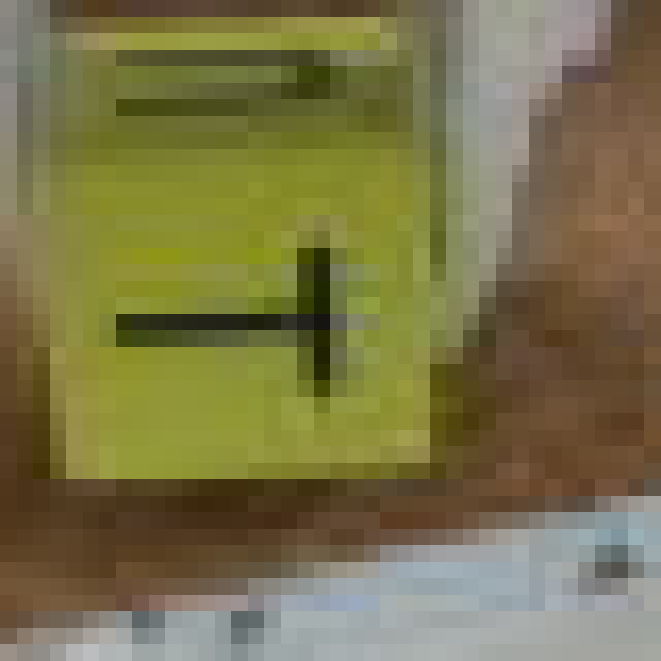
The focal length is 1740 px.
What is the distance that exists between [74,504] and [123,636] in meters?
0.016

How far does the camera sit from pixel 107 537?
0.560 feet

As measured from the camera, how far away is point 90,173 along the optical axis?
0.152 metres

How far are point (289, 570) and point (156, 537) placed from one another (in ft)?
0.045

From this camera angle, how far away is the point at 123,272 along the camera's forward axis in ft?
0.511

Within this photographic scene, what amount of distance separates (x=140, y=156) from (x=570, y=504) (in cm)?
5.5

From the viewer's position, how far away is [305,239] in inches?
6.12

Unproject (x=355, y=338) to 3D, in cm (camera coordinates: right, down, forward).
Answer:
(0.2, 0.1, 16.0)

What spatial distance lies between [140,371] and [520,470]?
0.135 ft

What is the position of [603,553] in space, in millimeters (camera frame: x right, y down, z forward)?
(27, 22, 175)

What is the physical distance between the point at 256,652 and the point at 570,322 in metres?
0.054

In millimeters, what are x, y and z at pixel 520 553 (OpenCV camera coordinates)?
(19, 22, 173)

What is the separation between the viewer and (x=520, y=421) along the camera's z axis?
18.2 cm

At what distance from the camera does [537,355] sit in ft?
0.628

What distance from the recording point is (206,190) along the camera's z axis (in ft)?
0.502

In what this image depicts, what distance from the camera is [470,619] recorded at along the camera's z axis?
0.577 ft

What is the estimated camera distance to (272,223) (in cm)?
15.5
